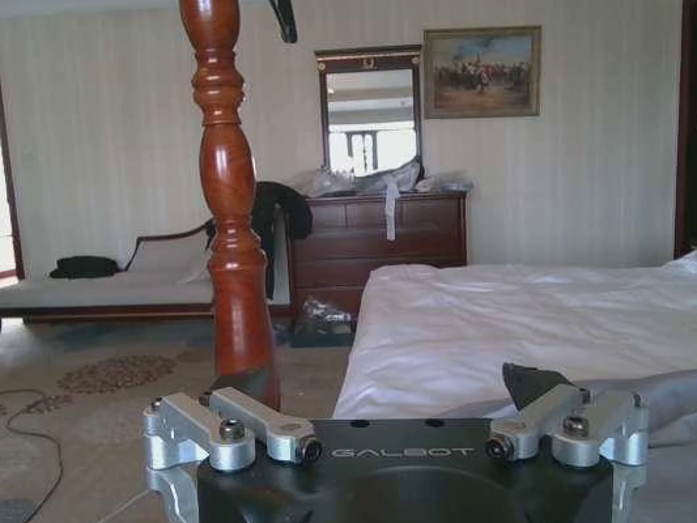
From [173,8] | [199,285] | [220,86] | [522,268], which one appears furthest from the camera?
[173,8]

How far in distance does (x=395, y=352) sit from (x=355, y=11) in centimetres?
332.2

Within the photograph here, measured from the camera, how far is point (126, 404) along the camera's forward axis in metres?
2.37

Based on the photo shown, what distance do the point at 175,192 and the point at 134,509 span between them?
8.897 feet

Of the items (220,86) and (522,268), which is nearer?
(220,86)

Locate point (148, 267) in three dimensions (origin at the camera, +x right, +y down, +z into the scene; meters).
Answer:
(-1.476, 0.043, 3.834)

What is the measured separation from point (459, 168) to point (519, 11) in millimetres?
1159

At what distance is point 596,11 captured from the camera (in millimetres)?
3515

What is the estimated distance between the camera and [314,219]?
11.006 feet

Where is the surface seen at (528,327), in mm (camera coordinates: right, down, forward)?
(373, 136, 1058)

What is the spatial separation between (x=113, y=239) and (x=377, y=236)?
208.1 cm

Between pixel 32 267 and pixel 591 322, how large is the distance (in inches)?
165.33

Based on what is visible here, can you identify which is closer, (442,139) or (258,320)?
(258,320)

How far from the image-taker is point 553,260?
12.361 feet

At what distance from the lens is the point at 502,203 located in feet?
12.27

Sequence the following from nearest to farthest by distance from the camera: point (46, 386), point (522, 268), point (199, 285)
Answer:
point (522, 268)
point (46, 386)
point (199, 285)

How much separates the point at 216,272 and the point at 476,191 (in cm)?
323.6

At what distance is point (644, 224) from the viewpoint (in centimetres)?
369.0

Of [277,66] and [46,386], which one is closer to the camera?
[46,386]

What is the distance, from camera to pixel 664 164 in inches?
142.56

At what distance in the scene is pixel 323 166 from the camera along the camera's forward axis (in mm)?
3620

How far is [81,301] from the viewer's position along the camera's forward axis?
325.6cm

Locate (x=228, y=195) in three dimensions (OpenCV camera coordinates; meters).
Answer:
(-0.172, -0.095, 0.741)
